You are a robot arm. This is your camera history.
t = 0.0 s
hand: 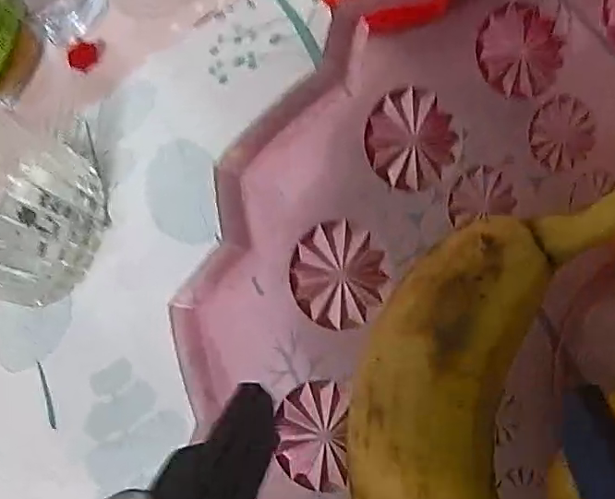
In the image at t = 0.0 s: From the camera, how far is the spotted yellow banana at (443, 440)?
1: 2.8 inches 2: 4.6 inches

2

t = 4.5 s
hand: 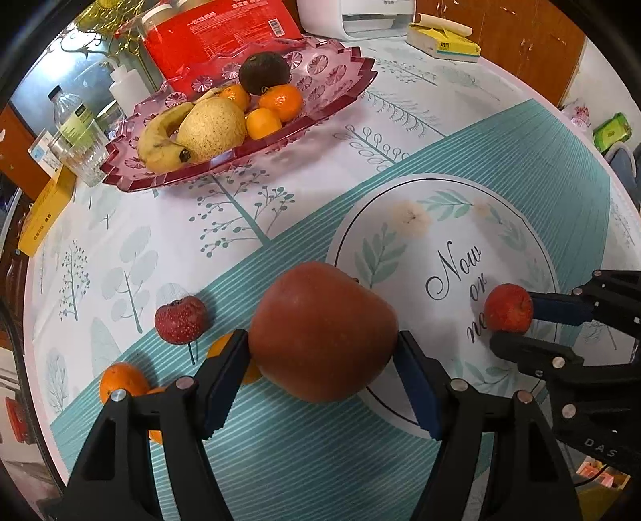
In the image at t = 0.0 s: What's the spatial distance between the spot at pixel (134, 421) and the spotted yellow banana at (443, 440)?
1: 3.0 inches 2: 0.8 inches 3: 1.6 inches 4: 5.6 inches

4

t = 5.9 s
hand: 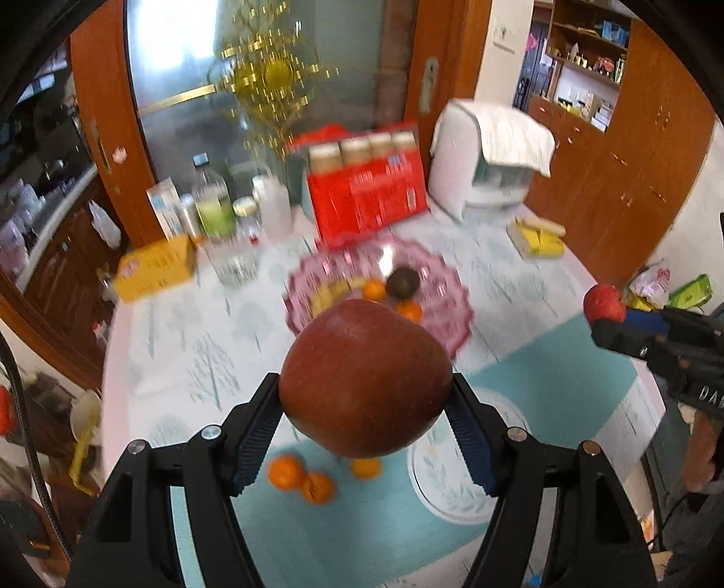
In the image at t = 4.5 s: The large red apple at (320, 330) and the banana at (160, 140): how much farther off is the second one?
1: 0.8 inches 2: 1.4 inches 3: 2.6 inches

3

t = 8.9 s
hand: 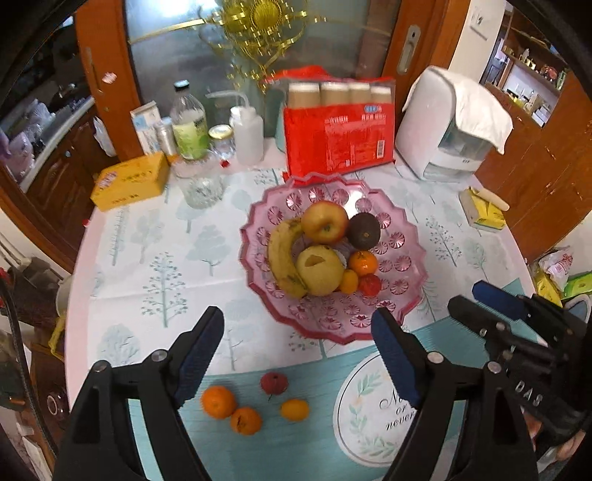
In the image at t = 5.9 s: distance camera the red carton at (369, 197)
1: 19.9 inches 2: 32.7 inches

1

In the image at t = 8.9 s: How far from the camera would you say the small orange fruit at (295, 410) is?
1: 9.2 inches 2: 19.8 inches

1

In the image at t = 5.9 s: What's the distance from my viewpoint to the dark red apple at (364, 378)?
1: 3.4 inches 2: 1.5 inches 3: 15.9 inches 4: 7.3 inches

1

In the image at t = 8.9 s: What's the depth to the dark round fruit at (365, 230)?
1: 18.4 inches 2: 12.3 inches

2

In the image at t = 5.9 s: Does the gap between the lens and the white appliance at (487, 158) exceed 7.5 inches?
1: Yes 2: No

1

